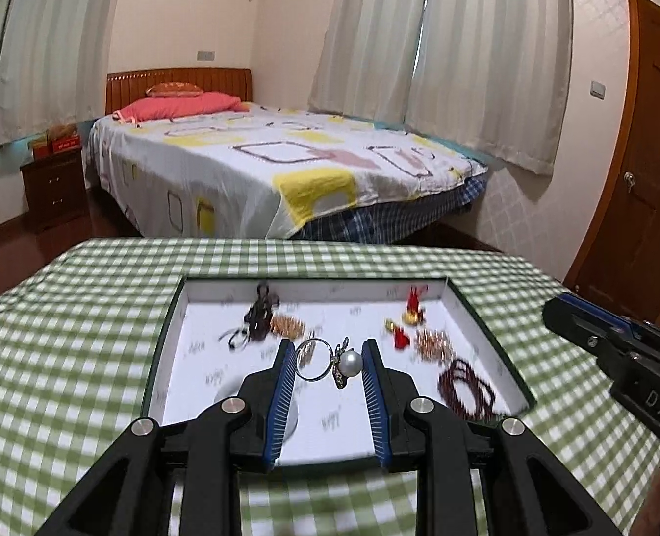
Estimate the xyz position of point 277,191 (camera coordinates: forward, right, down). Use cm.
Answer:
(50.5, -9.0, -13.1)

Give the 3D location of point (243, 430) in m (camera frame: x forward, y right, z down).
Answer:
(0.068, -0.023, 0.042)

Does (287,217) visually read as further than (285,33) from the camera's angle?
No

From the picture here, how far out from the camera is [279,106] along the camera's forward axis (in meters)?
2.33

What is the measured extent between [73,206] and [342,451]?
7.072 feet

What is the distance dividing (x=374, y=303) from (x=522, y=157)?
148.8 centimetres

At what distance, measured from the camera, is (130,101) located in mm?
1639

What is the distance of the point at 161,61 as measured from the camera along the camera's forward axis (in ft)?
5.64

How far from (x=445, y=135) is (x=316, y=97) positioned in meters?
1.02

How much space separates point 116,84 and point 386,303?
95.03 inches

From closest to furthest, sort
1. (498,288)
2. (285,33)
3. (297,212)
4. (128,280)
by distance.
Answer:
(128,280)
(498,288)
(297,212)
(285,33)

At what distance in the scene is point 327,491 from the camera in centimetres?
17.5

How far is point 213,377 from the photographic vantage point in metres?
0.25

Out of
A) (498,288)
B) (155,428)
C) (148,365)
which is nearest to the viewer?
(155,428)

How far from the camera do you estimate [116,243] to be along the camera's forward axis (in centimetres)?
44.1

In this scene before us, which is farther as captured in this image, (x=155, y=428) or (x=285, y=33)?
(x=285, y=33)

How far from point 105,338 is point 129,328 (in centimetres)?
3.1

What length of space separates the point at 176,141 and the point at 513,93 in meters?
1.59

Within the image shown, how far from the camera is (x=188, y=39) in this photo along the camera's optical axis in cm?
178.0

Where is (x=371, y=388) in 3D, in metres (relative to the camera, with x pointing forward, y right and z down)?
(0.095, 0.014, 0.040)

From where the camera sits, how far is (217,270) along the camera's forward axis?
0.42 meters

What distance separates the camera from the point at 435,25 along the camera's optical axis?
4.121 feet

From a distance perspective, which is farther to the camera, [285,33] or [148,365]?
[285,33]
